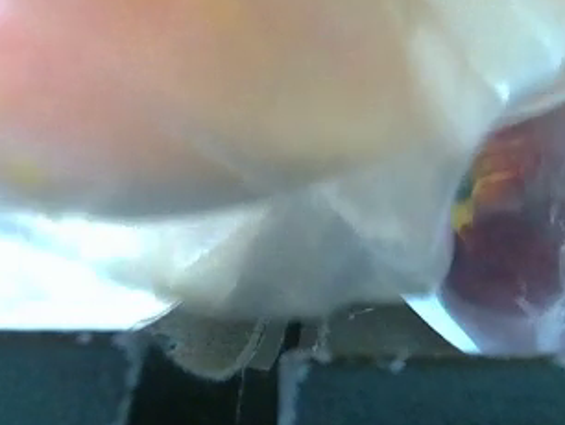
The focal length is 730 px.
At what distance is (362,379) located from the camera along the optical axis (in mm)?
33

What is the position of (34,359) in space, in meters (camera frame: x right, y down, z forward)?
(-0.011, 0.007, 0.035)

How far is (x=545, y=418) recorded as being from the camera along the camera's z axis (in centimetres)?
3.2

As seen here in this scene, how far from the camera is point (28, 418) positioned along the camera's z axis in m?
0.034

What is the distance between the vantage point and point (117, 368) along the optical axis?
3.6cm

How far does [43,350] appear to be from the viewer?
3.5 centimetres

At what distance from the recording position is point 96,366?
0.035 m

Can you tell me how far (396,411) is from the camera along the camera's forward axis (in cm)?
3.2

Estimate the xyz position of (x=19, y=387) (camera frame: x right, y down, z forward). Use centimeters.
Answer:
(-1.2, 0.8, 3.4)

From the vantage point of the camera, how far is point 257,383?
0.042 metres

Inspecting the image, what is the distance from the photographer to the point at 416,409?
0.106 ft

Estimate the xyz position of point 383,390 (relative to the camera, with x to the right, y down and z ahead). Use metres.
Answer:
(0.005, 0.008, 0.033)
